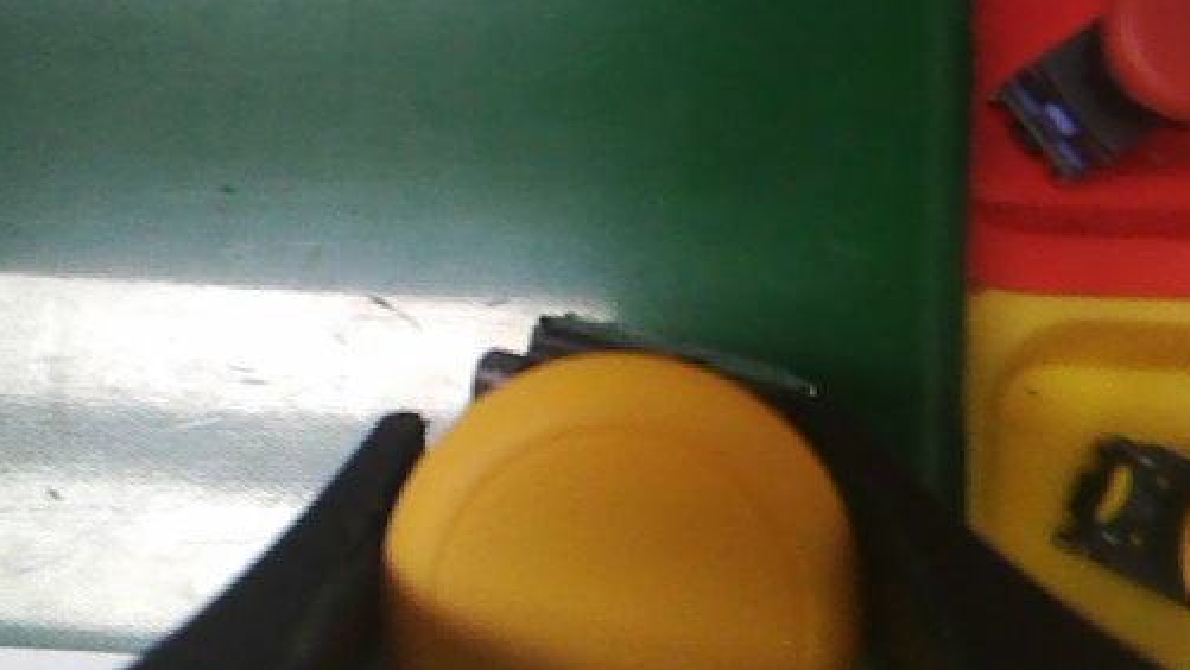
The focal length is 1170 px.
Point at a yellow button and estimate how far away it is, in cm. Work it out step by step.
Pixel: (623, 566)
Edge pixels: (385, 564), (856, 564)
Span in pixels = 856 - 385 = 471 px
Real span ≈ 3.5 cm
Distance from the camera = focal length · real span / span in pixels = 1170 · 3.5 / 471 = 8.7 cm
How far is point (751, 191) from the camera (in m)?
0.23
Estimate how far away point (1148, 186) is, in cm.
29.3
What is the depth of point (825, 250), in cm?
22.8
